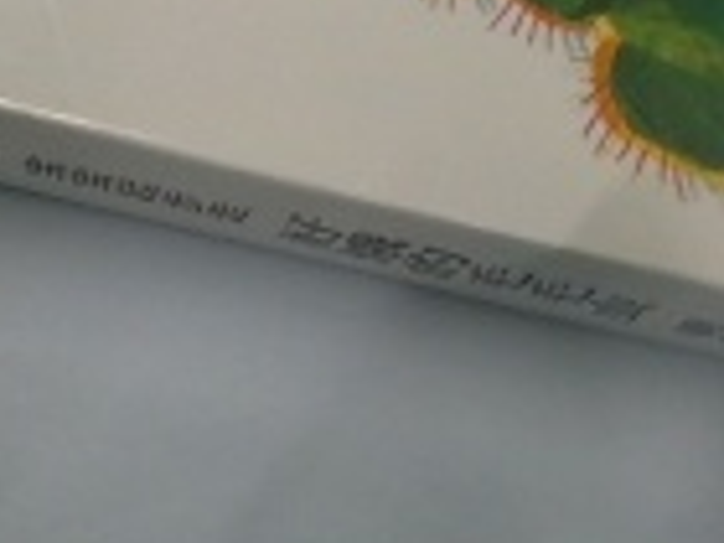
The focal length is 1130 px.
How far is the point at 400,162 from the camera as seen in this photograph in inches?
4.38

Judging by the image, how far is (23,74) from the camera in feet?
0.335

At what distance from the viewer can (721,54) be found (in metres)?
0.126

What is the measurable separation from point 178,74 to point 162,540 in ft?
0.148

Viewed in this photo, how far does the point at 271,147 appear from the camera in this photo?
0.354 ft

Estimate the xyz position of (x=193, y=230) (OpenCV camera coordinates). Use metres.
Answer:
(-0.018, -0.004, 0.117)

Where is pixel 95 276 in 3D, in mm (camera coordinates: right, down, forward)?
(-28, 1, 116)

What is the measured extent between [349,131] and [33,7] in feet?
0.108

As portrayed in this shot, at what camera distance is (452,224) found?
0.112m

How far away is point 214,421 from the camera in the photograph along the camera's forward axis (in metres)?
0.114

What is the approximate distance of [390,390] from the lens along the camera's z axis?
0.396 ft

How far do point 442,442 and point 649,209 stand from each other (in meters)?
0.031

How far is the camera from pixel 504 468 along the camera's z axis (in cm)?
12.1

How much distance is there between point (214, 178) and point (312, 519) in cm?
3.5

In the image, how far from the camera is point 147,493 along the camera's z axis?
0.109 m

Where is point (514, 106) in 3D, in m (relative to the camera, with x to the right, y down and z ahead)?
(0.015, -0.017, 0.117)
